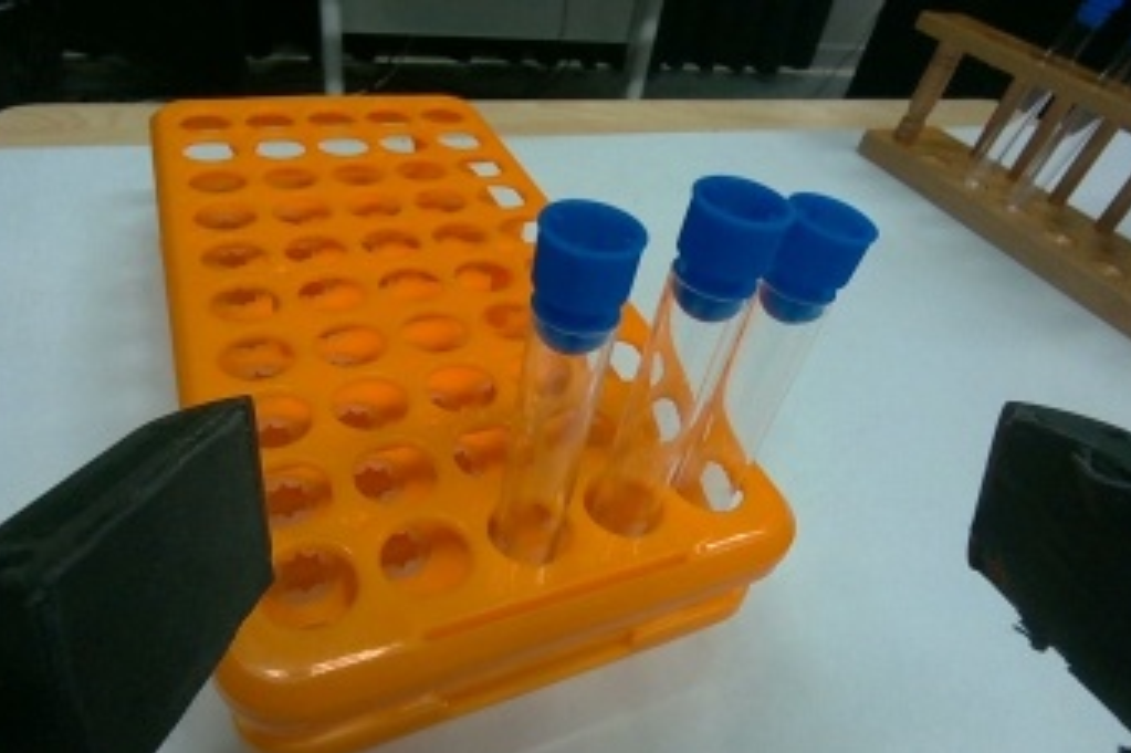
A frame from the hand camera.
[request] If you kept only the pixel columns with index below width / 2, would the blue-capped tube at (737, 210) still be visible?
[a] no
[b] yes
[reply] [a] no
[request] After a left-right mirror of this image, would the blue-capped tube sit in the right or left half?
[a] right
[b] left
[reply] [b] left
